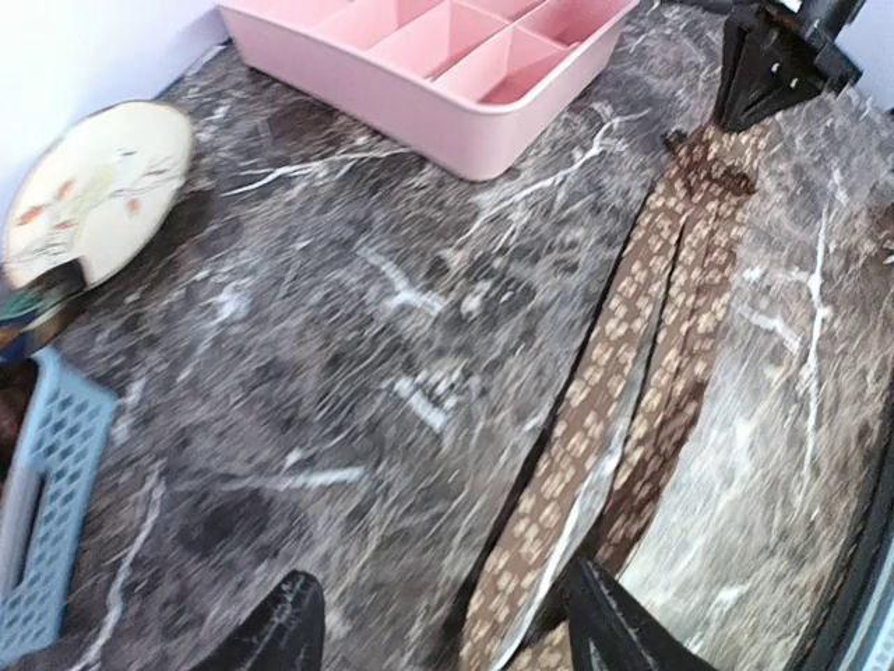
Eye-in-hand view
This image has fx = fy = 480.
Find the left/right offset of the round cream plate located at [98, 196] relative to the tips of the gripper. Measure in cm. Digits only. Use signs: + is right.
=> -28.6
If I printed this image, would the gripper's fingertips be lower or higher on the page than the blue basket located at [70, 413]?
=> lower
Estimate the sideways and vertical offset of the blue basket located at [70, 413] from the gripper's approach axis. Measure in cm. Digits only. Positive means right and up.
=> -22.0, -4.6
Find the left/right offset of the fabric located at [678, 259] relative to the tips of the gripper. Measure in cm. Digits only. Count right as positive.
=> 17.0
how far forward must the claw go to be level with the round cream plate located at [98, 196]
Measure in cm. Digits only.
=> 27.7
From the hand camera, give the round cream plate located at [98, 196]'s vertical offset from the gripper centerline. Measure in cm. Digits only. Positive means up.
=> 6.5
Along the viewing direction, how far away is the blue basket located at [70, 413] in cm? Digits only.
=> 22.6
